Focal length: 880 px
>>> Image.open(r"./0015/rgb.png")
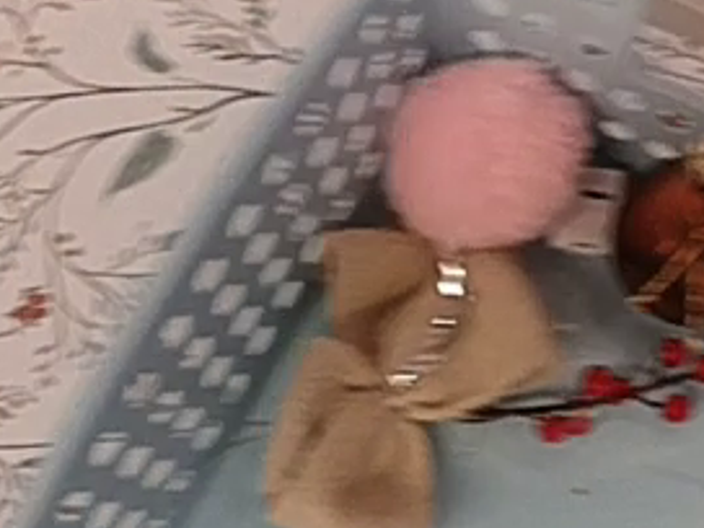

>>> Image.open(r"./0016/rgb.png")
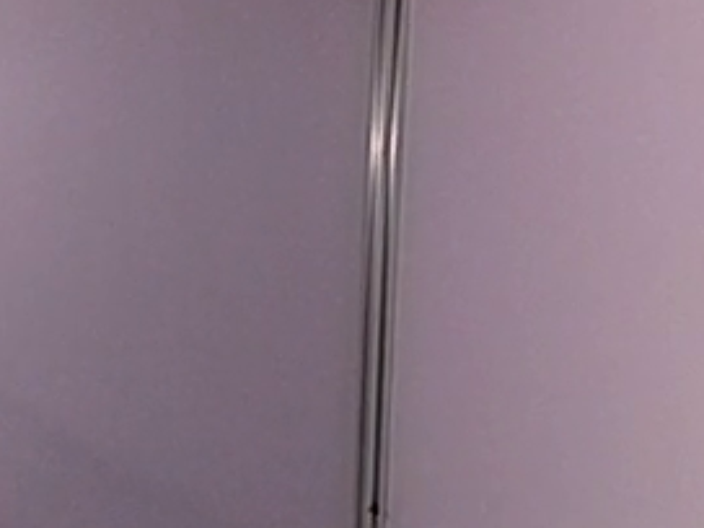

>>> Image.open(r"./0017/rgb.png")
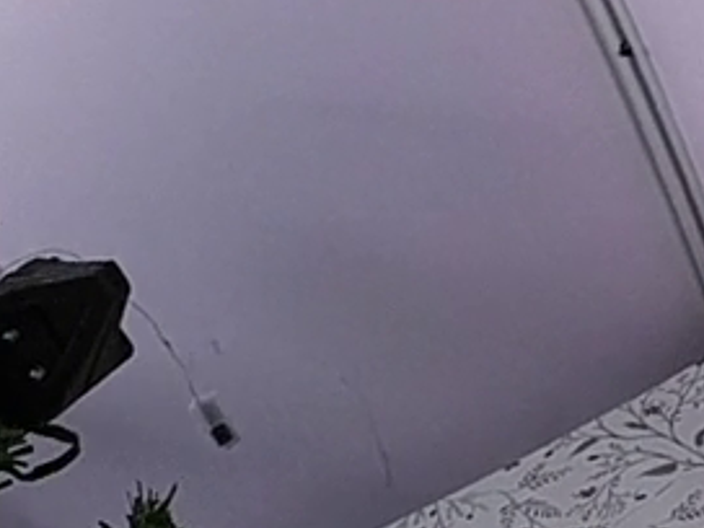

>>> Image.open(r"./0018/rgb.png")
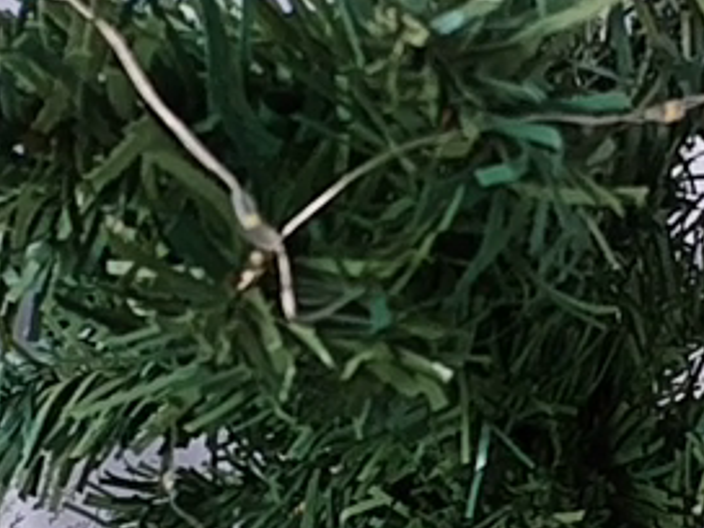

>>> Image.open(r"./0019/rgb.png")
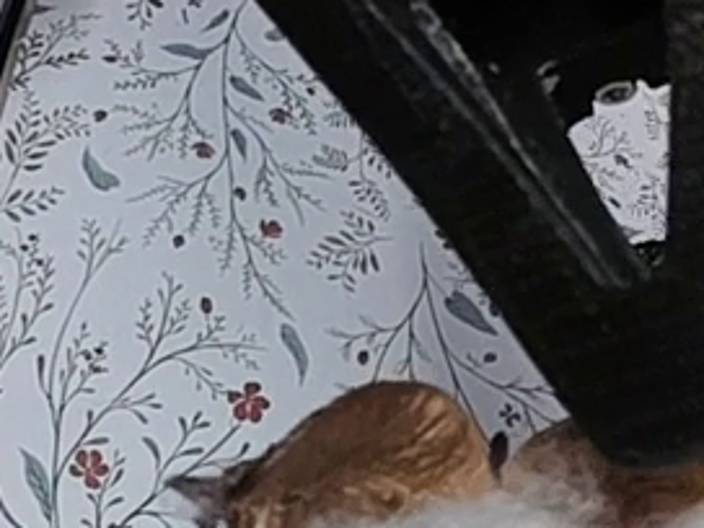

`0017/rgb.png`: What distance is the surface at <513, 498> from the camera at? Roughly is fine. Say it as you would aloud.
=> seventy centimetres
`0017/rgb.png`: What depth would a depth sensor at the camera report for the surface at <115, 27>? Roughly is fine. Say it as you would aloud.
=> seventy-one centimetres
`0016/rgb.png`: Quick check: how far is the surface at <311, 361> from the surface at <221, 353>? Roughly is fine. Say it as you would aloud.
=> twelve centimetres
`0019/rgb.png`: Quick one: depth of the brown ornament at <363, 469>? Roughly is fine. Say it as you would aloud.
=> eight centimetres
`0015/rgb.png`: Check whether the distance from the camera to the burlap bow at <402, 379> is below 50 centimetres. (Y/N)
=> Y
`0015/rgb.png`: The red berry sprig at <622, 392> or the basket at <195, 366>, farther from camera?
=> the red berry sprig
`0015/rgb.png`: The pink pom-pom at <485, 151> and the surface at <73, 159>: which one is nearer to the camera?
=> the pink pom-pom at <485, 151>
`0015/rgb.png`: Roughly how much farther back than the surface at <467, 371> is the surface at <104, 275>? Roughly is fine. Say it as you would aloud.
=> four centimetres
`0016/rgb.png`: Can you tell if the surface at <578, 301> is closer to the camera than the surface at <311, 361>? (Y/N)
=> Y
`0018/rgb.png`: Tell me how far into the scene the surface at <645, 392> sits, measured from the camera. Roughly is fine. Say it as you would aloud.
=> sixteen centimetres
